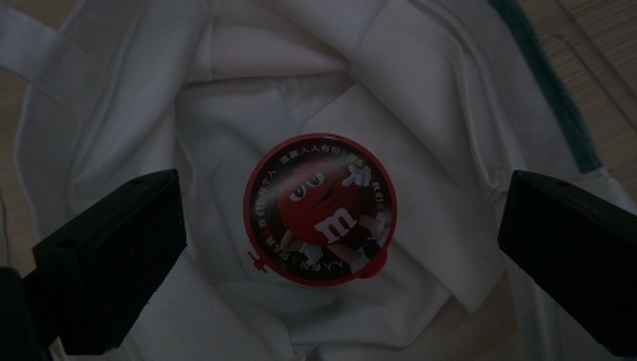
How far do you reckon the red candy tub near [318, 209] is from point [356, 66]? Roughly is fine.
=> 0.11 m
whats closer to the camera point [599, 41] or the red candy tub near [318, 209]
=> the red candy tub near [318, 209]
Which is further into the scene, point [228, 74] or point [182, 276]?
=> point [228, 74]
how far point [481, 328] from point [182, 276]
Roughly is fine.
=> 0.17 m
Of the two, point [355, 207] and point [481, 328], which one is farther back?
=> point [481, 328]
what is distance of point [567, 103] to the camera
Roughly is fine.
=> 0.14 m
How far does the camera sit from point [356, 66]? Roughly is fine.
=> 0.20 m
